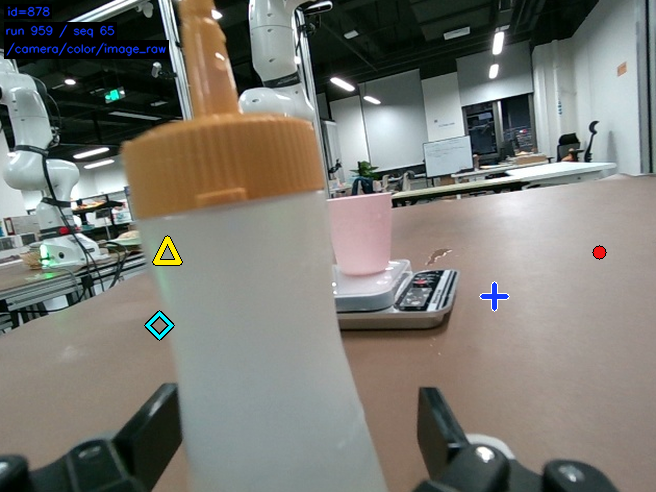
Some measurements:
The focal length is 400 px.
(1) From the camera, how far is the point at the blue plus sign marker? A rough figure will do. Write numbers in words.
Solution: forty-one centimetres
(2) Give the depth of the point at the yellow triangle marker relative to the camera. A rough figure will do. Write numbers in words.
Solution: nine centimetres
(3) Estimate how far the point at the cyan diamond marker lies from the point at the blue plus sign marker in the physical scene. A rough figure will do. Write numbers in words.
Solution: forty centimetres
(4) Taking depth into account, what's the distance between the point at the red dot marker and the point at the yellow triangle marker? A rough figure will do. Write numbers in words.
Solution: fifty-six centimetres
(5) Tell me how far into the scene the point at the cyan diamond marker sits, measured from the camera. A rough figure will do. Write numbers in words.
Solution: fifty centimetres
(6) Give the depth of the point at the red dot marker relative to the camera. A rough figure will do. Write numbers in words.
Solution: fifty-one centimetres
